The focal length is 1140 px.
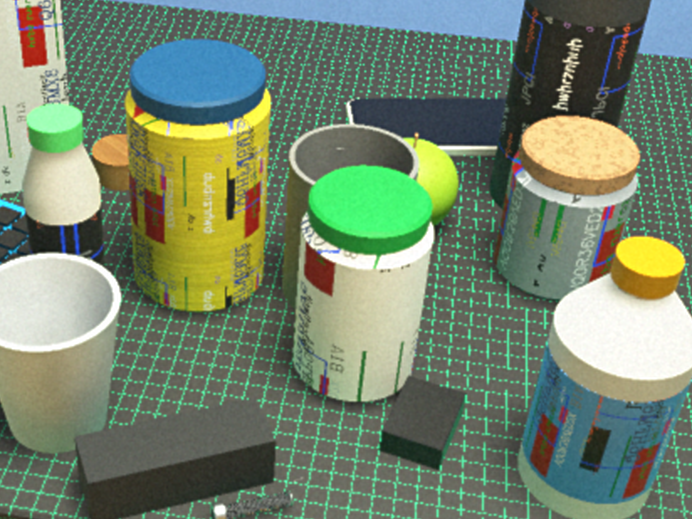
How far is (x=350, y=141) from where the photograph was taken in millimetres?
715

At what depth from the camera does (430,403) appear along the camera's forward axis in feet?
2.099

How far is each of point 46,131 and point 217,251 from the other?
0.129 m

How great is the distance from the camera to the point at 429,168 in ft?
2.488

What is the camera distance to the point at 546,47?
74.0 cm

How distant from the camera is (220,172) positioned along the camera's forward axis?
25.36 inches

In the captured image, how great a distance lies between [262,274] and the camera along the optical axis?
733 mm

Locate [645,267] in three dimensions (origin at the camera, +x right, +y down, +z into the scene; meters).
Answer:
(0.135, 0.004, 0.535)

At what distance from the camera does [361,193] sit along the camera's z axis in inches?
24.06

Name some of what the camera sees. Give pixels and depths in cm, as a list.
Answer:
- jar [565,205]: 69.7 cm
- cup [49,314]: 62.3 cm
- bottle [610,387]: 54.9 cm

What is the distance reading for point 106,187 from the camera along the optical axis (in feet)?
2.655

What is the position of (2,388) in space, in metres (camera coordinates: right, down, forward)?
(-0.178, 0.067, 0.580)

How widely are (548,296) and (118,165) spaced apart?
30.5 cm
